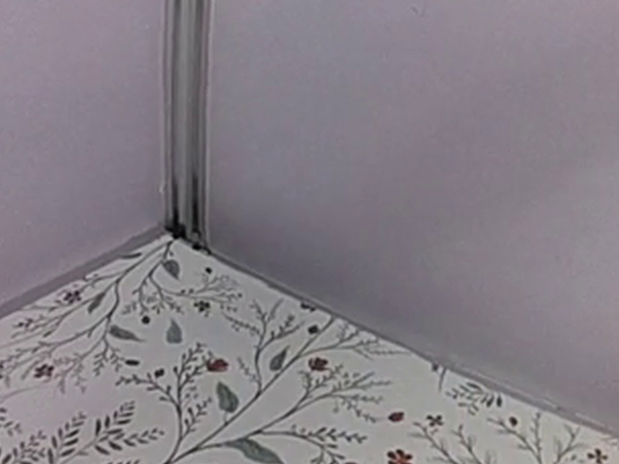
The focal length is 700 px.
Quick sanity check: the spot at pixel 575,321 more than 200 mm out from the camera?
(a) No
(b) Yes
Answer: b
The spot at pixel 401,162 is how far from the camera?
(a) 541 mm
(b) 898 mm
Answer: a
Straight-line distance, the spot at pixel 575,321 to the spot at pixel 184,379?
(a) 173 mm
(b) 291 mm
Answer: b
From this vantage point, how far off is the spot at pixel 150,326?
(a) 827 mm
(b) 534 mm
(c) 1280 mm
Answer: b
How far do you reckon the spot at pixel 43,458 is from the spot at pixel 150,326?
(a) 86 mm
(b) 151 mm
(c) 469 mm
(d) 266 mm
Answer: b
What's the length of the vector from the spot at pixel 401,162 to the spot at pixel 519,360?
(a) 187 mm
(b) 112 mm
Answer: a
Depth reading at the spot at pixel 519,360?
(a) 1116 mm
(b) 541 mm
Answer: b
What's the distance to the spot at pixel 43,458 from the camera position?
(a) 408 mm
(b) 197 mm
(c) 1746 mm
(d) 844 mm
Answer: a
